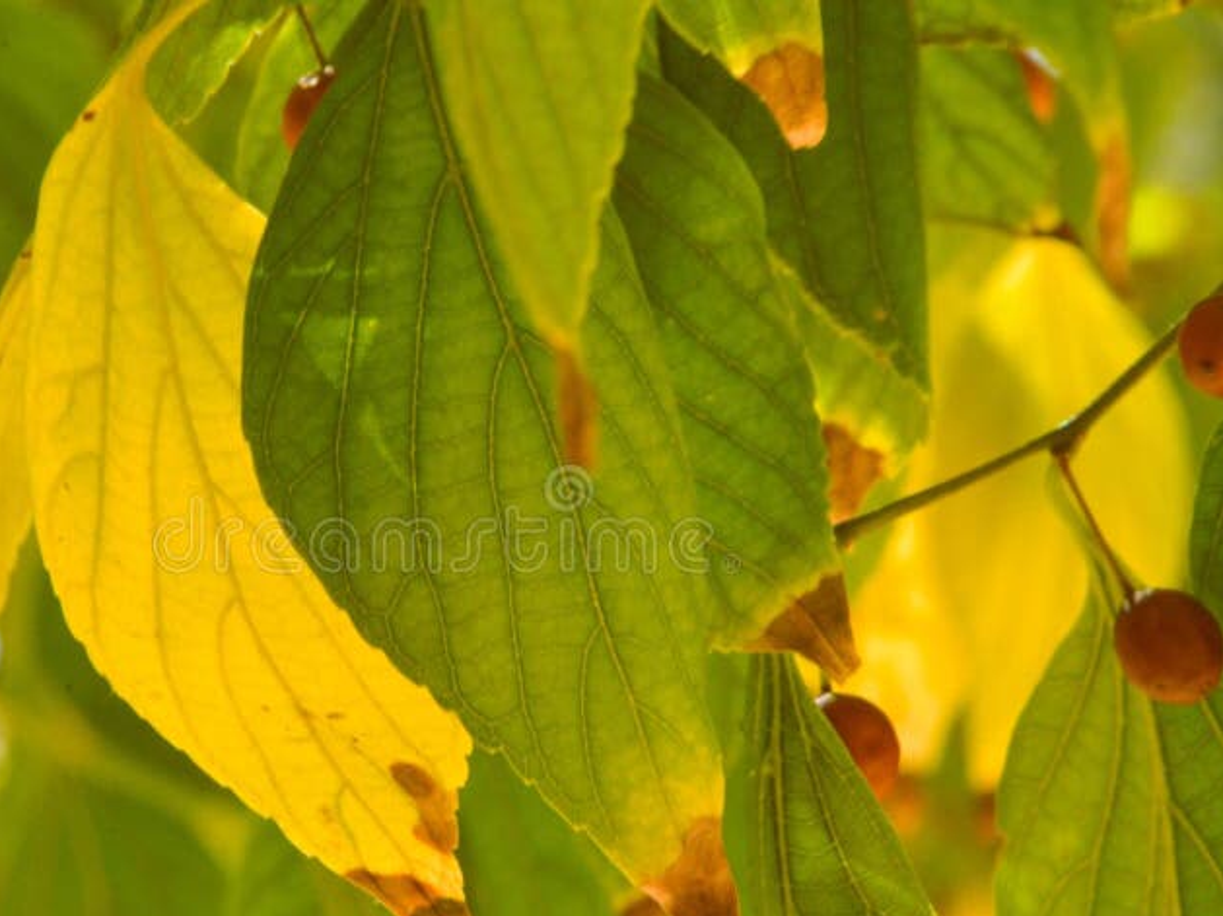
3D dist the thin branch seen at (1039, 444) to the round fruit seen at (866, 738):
3.3 cm.
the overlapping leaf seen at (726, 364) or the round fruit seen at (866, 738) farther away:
The round fruit.
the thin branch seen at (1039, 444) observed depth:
27.0 cm.
